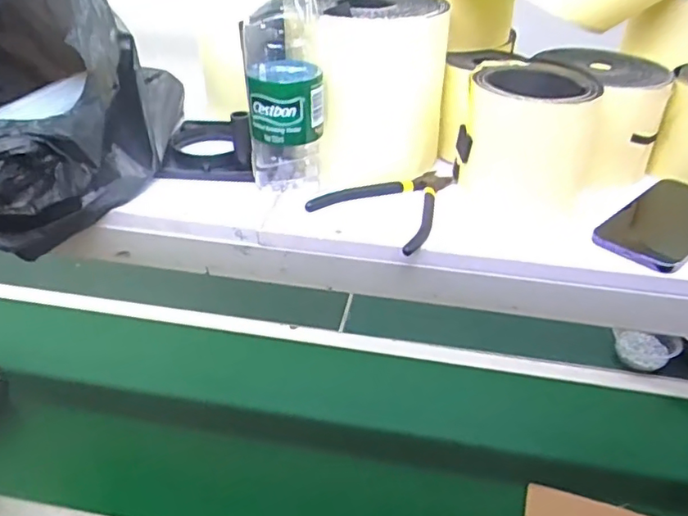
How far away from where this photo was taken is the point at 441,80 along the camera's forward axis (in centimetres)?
57.9

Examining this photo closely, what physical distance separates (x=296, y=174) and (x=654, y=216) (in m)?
0.374

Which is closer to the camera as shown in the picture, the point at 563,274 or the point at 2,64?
the point at 563,274

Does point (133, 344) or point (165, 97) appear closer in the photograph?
point (165, 97)

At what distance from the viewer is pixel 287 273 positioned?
0.535m

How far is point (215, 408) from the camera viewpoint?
3.506 feet

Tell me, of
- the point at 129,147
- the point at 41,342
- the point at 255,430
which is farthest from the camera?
the point at 41,342

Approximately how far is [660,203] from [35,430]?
1053 mm

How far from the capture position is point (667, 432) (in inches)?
40.31

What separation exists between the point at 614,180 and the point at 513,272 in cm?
17.1

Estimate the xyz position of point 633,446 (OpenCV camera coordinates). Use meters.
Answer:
(0.513, 0.335, 1.052)

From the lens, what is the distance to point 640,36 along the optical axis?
627mm

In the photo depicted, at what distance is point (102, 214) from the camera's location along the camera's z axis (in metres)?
0.530

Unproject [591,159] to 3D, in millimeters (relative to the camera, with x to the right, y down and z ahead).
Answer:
(224, -89, 538)

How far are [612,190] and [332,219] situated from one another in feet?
0.883

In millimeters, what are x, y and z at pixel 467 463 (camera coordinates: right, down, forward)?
(192, 319, 923)

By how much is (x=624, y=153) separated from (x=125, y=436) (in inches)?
36.93

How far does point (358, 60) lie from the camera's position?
20.51 inches

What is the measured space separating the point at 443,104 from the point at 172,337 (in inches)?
46.33

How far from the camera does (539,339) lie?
1126 mm

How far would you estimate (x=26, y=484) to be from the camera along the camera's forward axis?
1046mm

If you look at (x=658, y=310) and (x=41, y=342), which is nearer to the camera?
(x=658, y=310)

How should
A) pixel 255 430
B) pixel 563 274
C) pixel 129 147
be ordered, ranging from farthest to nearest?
1. pixel 255 430
2. pixel 129 147
3. pixel 563 274
